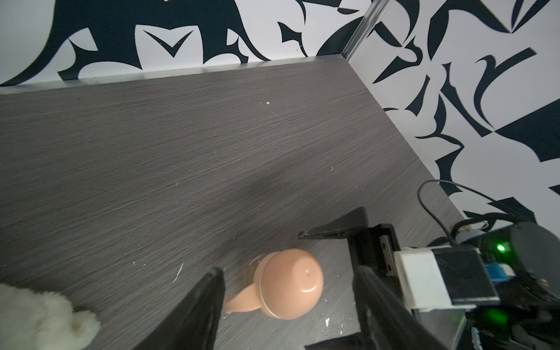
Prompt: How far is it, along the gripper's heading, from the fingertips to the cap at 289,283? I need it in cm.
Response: 5.8 centimeters

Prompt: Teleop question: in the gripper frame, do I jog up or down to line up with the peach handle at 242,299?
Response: down

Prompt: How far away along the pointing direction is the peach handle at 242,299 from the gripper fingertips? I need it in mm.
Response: 69 millimeters

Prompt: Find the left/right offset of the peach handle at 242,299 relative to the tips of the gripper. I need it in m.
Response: 0.048 meters to the left

